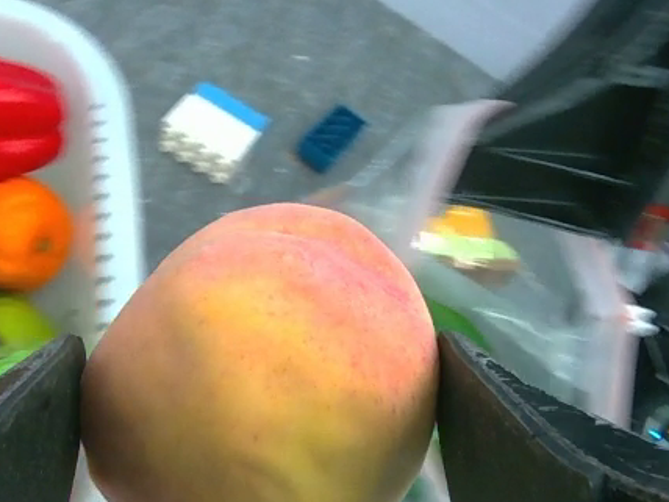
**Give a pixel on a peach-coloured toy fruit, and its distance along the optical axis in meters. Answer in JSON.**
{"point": [268, 341], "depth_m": 0.116}

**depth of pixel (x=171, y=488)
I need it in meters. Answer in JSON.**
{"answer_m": 0.114}

